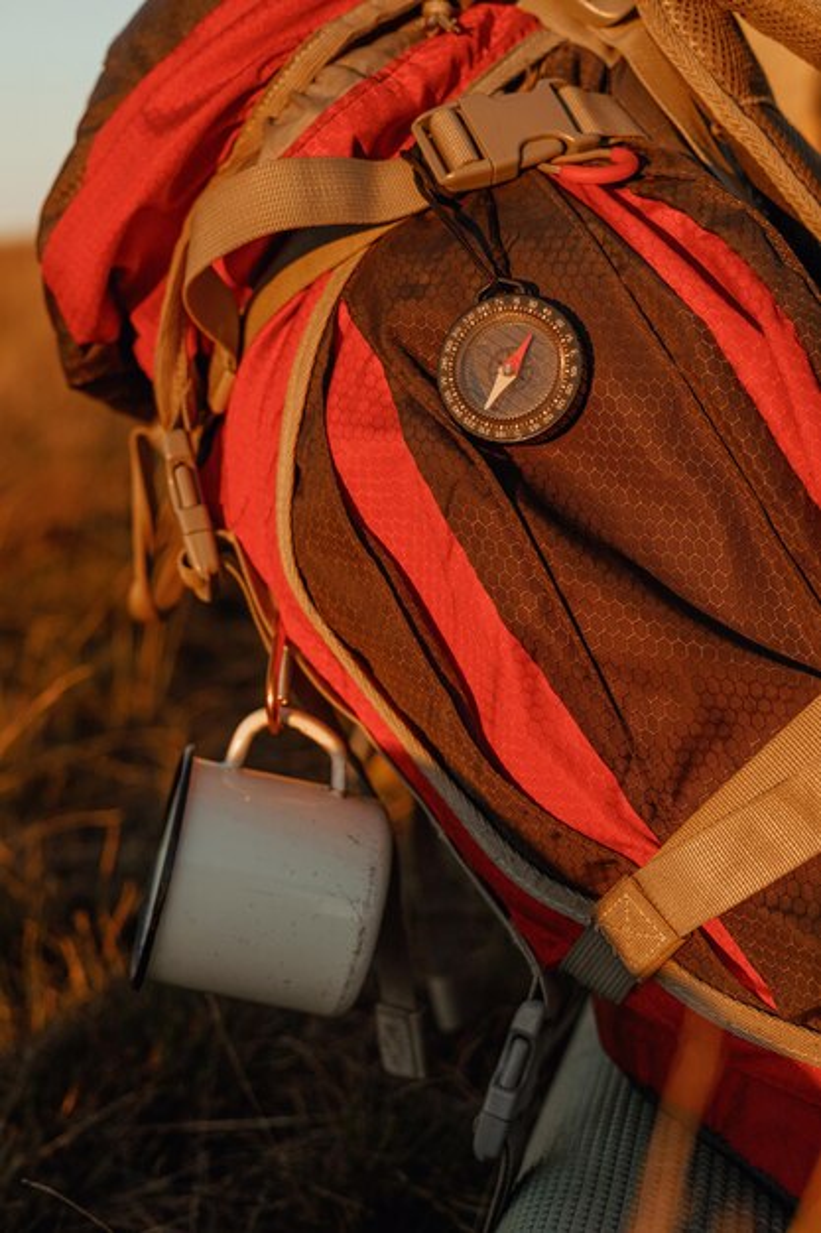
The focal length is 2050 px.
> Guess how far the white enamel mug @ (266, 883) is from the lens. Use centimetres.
about 69.2 cm
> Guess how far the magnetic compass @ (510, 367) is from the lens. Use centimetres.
about 61.9 cm
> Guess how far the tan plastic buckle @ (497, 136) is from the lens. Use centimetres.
about 64.3 cm
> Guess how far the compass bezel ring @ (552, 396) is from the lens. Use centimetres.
about 61.7 cm
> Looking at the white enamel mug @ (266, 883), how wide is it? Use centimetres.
about 7.9 cm
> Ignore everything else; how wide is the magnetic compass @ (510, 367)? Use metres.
about 0.046 m
